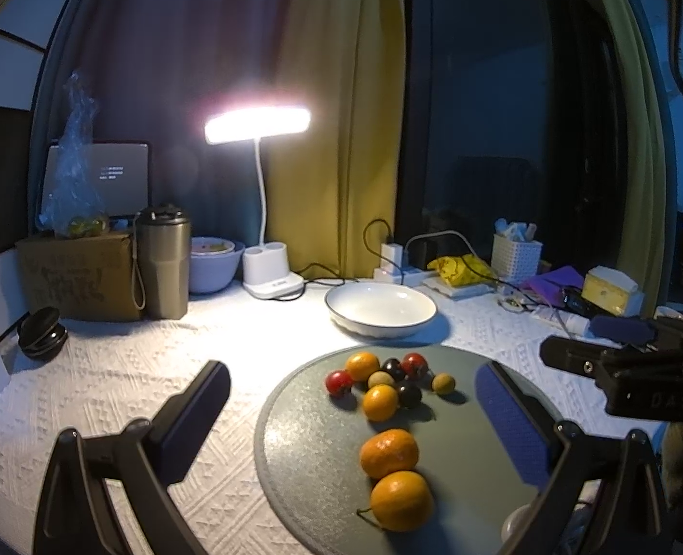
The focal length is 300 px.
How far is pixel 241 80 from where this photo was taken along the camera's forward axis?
18.13 inches

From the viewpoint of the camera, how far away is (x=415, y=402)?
25.8 cm

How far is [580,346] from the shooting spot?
11.4cm

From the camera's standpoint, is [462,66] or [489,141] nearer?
[462,66]

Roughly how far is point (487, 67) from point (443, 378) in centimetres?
85.3

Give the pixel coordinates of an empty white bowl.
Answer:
[381, 308]

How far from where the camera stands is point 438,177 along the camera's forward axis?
0.679m

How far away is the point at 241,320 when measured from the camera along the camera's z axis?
42.0cm

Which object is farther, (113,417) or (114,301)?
(114,301)

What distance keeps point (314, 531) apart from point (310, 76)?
60.7cm

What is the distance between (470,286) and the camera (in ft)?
1.848

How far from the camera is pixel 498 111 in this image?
67.7 cm

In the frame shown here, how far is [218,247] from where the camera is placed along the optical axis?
1.787 feet

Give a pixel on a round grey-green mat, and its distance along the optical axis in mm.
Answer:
(314, 453), 209 mm

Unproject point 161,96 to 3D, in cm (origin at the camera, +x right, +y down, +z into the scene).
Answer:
(-35.7, -35.7, 42.0)

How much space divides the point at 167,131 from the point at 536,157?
1063 millimetres

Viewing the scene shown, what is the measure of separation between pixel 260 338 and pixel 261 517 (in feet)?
0.830

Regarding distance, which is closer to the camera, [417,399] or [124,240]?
[417,399]

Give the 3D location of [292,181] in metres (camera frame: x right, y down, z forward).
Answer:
(-0.094, -0.182, 0.535)
